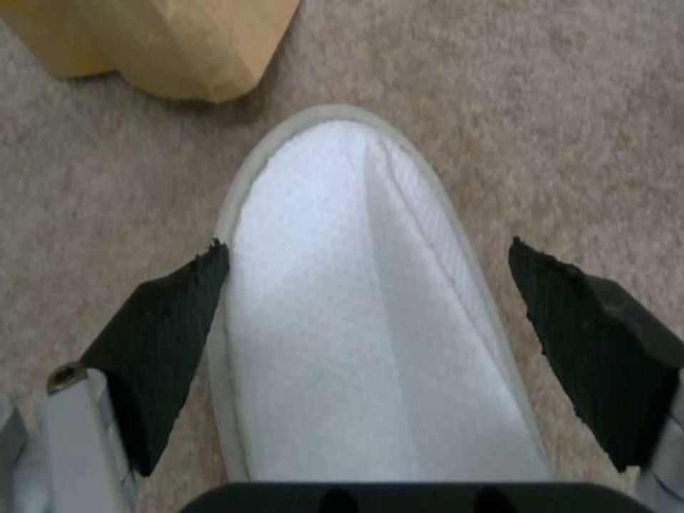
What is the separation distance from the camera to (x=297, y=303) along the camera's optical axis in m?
0.125

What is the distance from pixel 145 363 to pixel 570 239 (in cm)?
18.6

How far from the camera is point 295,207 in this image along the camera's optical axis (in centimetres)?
13.6

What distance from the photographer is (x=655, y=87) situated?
0.712 feet

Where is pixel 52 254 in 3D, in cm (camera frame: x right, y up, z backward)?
(-10.4, 0.0, -12.3)

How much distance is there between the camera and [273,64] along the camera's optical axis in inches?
6.40

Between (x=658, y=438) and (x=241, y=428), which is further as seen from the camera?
(x=241, y=428)

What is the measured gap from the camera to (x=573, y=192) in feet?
0.595

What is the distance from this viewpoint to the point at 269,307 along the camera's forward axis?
12.5 centimetres

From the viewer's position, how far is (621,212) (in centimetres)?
18.5

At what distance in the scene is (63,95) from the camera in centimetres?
13.8

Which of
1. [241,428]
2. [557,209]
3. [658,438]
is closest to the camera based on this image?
[658,438]

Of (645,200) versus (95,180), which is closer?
(95,180)

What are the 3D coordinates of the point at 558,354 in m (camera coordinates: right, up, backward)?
(0.064, -0.022, -0.103)

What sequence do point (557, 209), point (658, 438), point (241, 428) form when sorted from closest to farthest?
point (658, 438) < point (241, 428) < point (557, 209)

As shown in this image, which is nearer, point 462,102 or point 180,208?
point 180,208

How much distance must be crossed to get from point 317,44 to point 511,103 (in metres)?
0.107

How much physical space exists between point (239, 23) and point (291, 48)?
0.096ft

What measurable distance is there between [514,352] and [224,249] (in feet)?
0.409

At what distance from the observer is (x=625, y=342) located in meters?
0.081

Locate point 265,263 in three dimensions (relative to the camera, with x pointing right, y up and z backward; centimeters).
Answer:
(-2.9, -0.2, -13.0)

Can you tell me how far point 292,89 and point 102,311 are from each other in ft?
0.339

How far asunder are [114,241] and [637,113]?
0.279 metres
